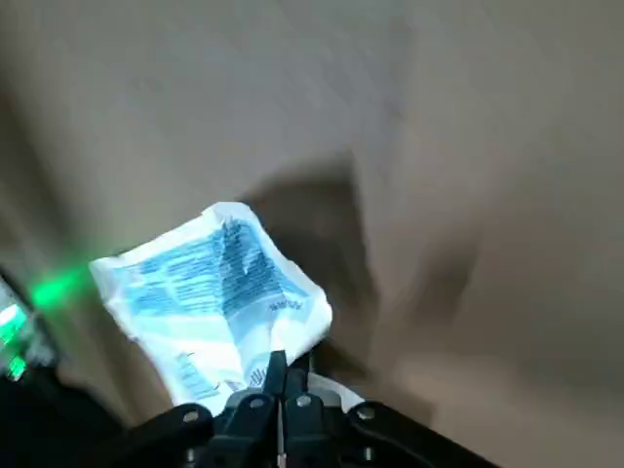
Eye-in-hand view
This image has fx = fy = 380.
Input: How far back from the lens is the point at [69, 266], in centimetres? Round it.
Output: 37 centimetres
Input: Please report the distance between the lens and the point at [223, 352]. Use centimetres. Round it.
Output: 17 centimetres
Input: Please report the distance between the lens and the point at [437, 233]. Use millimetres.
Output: 117 millimetres
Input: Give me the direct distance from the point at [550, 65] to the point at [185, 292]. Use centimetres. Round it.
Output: 15 centimetres
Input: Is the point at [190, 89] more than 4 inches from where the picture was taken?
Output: Yes
